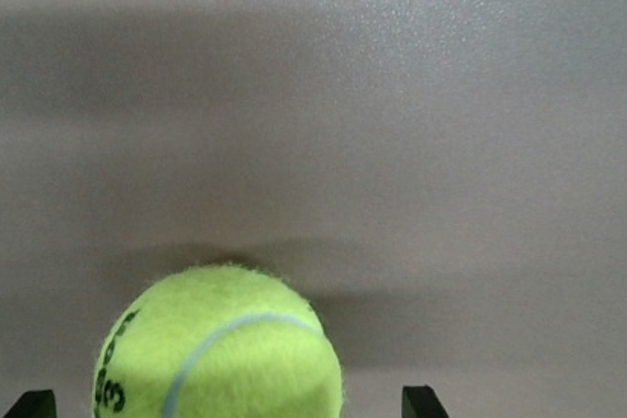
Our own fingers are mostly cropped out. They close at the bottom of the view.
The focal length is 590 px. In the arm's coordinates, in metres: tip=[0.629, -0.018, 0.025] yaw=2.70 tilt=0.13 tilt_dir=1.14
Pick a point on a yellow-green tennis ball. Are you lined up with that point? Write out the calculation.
Yellow-green tennis ball: pixel (220, 379)
Going straight down, the gripper lands at: (230, 398)
Gap right in the image ~ 0.000 m
Gap up in the image ~ 0.020 m
Image right, in the arm's axes = (cos(yaw), sin(yaw)) = (cos(2.70), sin(2.70)) = (-0.904, 0.427)
Image up, in the arm's axes = (-sin(yaw), cos(yaw)) = (-0.427, -0.904)
Move = gap right * image right + gap up * image up = 0.000 * (-0.904, 0.427) + 0.020 * (-0.427, -0.904) = (-0.009, -0.018) m
Goal = tip + move = (0.629, -0.018) + (-0.009, -0.018) = (0.620, -0.036) m
Distance to move = sqrt((-0.009)**2 + (-0.018)**2) = 0.02012 m
Lined up (within 0.02 m)? 0.02012 >= 0.02, so no
